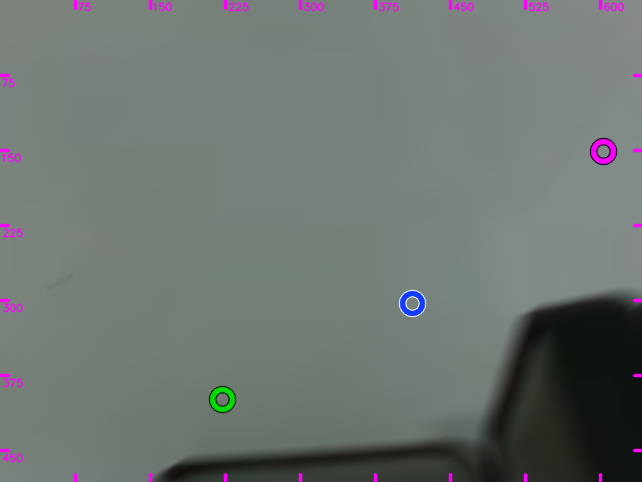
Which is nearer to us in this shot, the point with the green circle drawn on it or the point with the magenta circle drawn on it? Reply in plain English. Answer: Of the point with the green circle drawn on it and the point with the magenta circle drawn on it, the shallower in depth is the point with the green circle drawn on it.
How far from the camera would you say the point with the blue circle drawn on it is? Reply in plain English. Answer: From the viewpoint of this photo, the point with the blue circle drawn on it is 0.291 m away.
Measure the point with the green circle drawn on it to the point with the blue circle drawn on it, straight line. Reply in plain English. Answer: A string stretched from the point with the green circle drawn on it to the point with the blue circle drawn on it would measure 0.047 m.
